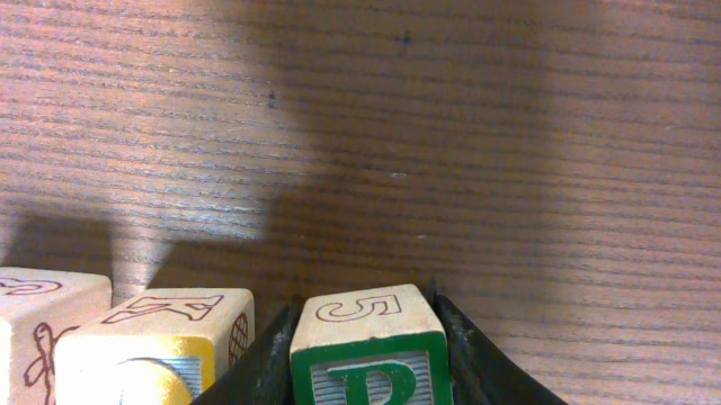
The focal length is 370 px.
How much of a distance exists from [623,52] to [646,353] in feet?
0.275

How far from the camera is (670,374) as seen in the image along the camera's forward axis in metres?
0.102

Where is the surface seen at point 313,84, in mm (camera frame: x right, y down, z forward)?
(-11, -30, 95)

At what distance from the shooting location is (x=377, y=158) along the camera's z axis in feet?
0.317

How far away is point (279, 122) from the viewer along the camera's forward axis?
0.313 feet

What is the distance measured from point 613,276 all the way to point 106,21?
0.495 ft

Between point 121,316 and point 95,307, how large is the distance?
2.0 centimetres

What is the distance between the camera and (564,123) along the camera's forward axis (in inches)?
3.84

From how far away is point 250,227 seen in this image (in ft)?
0.317

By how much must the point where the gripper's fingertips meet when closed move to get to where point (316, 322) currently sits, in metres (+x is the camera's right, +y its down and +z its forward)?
(-0.009, -0.008, -0.015)

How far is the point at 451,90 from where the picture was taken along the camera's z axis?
0.096 m

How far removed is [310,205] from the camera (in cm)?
9.7

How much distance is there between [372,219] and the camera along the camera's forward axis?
97mm

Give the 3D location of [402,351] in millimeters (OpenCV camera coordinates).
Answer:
(9, 29, 69)

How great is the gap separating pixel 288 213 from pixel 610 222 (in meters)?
0.087

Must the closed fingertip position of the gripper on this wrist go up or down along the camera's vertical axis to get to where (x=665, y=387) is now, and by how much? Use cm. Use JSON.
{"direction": "down", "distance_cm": 1.8}

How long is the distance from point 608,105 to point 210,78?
0.348ft

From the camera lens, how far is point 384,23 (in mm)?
95

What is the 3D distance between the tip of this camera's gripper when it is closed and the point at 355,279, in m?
0.014

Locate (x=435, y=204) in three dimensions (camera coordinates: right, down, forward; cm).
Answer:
(2.1, 0.1, 9.8)

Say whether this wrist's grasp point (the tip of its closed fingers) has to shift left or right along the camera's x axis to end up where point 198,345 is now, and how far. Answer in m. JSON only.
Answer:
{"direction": "left", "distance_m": 0.029}

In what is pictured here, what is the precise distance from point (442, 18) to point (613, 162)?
0.198ft
